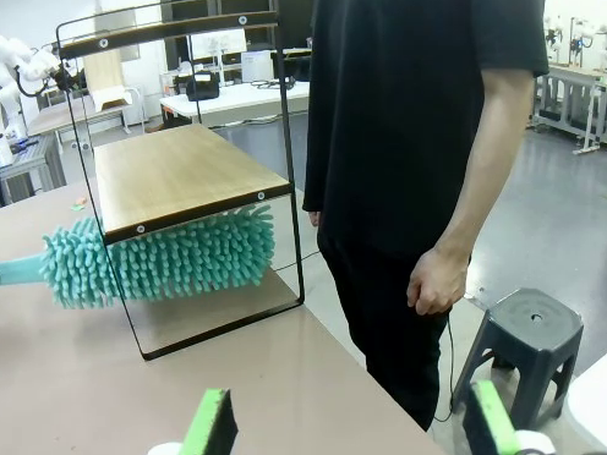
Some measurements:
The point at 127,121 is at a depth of 513.4 centimeters.
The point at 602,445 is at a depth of 30.3 centimeters.
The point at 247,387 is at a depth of 42.4 centimeters.
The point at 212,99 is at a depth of 203.7 centimeters.
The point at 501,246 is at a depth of 222.7 centimeters.
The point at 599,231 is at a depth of 227.9 centimeters.
